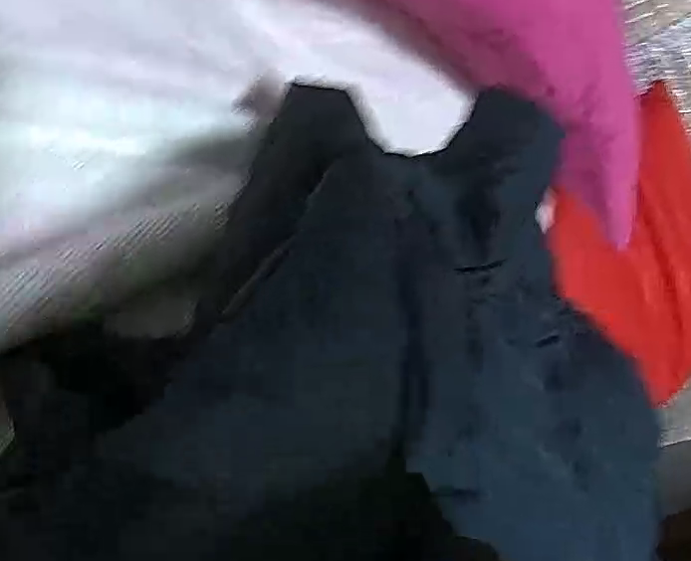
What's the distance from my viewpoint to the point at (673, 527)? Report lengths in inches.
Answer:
42.4 in
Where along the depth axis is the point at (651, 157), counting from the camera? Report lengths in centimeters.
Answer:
77.3 cm
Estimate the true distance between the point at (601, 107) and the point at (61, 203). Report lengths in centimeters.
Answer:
37.7 cm
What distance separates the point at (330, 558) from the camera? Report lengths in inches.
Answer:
4.0 in
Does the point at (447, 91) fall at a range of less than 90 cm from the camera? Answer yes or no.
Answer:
Yes
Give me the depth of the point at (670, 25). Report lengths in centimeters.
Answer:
74.9 cm
